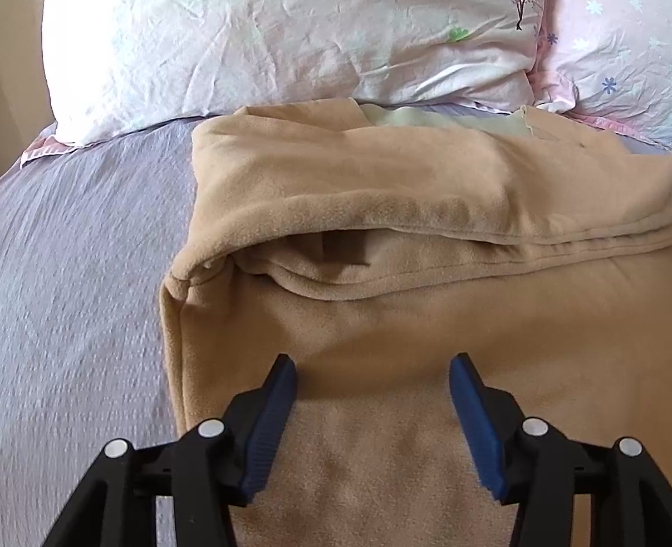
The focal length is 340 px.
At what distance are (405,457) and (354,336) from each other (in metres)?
0.052

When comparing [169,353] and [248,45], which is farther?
[248,45]

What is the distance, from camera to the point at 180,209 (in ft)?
0.610

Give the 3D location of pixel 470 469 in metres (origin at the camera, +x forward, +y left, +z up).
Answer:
(0.103, -0.047, -0.071)

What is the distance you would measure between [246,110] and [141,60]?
0.360 ft

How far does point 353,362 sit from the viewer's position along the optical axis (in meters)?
0.130

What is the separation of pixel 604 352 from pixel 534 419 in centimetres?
9.9

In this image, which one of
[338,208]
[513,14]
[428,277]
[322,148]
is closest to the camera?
[338,208]

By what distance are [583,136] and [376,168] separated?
0.277m

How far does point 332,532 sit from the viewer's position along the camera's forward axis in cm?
9.0

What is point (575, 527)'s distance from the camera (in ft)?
0.263

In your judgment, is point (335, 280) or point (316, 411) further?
point (335, 280)

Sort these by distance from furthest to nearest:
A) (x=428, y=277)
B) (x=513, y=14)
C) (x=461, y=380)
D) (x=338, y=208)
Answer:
(x=513, y=14) → (x=428, y=277) → (x=338, y=208) → (x=461, y=380)

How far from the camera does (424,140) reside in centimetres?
20.0

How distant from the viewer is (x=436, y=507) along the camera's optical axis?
3.72 inches

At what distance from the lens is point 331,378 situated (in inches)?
4.97

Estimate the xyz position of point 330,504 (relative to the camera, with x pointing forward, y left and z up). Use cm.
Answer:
(9.6, 0.4, -7.7)

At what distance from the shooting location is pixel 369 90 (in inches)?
10.49

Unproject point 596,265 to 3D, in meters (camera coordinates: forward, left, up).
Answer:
(0.165, -0.158, 0.005)

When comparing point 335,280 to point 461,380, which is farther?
point 335,280

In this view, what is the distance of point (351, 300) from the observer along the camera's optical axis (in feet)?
0.483

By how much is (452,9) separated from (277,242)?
0.865ft
